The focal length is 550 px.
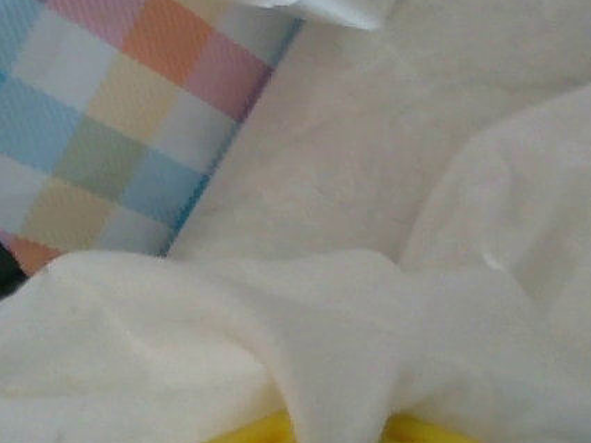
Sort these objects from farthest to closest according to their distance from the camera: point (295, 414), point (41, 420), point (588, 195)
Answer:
point (588, 195)
point (41, 420)
point (295, 414)

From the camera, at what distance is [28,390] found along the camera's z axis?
0.433 ft

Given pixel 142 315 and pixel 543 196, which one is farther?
pixel 543 196

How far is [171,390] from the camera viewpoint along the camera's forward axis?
0.111 metres

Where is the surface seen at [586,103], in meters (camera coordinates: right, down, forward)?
(0.178, -0.073, 0.325)

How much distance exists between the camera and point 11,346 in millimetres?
130

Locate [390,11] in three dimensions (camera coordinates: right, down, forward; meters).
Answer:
(0.093, -0.204, 0.529)

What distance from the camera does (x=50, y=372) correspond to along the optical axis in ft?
0.421

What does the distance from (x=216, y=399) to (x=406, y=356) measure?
37 millimetres

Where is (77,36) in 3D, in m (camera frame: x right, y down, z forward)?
(-0.249, -0.212, 0.641)

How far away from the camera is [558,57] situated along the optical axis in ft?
1.170

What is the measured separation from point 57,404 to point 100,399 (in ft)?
0.041

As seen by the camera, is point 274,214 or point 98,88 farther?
point 98,88

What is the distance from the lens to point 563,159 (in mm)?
322

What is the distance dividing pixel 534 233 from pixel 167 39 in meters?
0.525

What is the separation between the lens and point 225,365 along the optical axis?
103 millimetres

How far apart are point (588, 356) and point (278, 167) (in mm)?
385

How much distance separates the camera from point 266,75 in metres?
0.752

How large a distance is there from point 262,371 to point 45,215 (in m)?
0.672

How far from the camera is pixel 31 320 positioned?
0.126 meters

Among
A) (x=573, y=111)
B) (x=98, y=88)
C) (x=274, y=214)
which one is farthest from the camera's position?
(x=98, y=88)

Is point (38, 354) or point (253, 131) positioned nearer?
point (38, 354)

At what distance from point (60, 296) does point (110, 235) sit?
0.646 m
